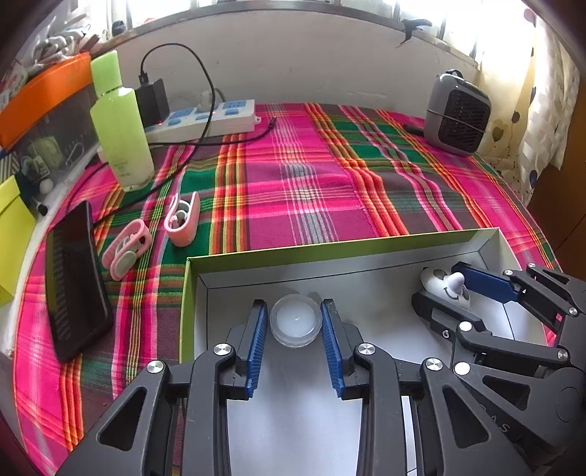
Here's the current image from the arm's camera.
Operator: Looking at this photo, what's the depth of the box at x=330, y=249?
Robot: 12.1 centimeters
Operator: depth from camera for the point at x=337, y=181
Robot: 20.2 centimeters
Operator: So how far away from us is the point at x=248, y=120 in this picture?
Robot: 25.2 centimeters
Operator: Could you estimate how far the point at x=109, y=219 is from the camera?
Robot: 17.0 centimeters
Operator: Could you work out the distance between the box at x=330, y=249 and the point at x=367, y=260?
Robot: 3.1 centimeters
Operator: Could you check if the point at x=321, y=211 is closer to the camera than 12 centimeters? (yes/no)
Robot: no
